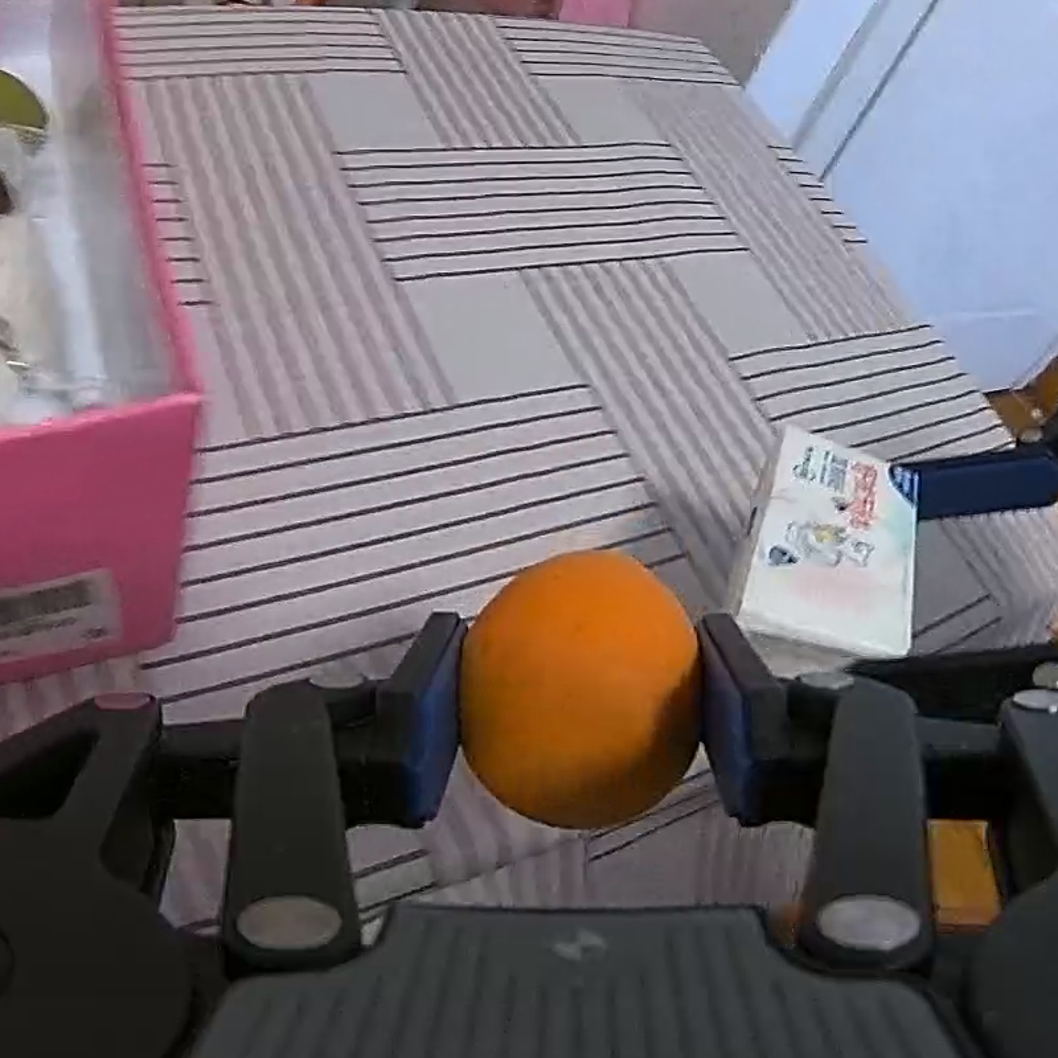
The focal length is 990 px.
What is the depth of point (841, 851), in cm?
7.1
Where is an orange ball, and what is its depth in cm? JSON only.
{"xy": [577, 685], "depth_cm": 13.1}
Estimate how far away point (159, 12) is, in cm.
41.8
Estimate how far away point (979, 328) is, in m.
1.37
